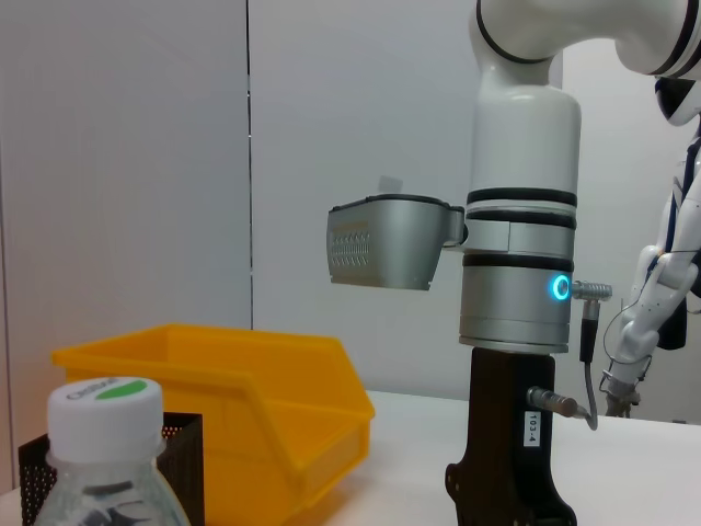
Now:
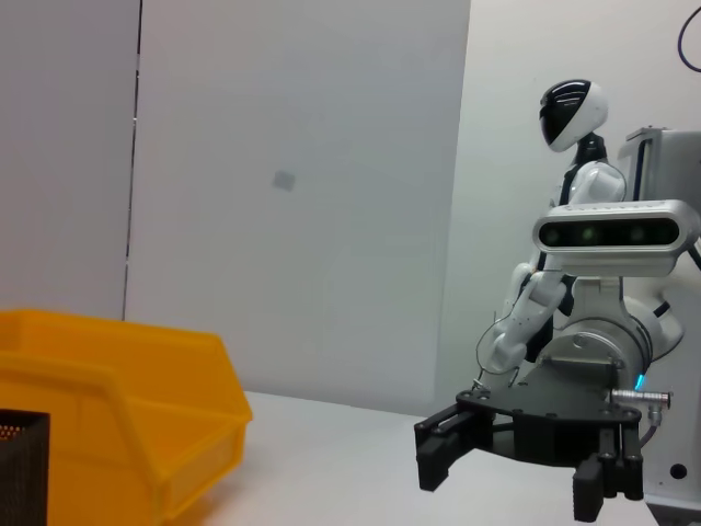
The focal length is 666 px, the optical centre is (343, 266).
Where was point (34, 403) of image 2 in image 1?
[188, 406]
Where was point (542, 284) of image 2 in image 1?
[671, 266]
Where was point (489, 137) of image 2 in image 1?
[601, 117]
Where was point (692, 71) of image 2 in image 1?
out of view
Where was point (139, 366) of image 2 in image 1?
[270, 370]
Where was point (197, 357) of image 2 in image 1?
[321, 360]
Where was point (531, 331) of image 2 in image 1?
[662, 317]
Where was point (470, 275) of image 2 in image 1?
[591, 262]
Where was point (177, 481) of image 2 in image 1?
[312, 473]
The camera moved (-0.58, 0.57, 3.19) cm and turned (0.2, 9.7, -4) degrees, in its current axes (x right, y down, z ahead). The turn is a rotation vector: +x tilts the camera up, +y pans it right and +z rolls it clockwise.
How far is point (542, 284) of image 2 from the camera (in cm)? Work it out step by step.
Match in image 1: (671, 266)
Lens distortion: small
Without the rotation = (671, 266) rotated by (-0.2, -9.7, 4) degrees = (540, 286)
Shift in x = 540 − 542 = -2 px, too small to triangulate
Depth by eye ≈ 186.4 cm
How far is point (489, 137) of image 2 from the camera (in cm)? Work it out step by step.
Match in image 1: (601, 117)
Lens distortion: small
Without the rotation = (601, 117) rotated by (-0.2, -9.7, 4) degrees = (487, 140)
Shift in y = 140 − 137 = 3 px, too small to triangulate
Depth by eye ≈ 247.3 cm
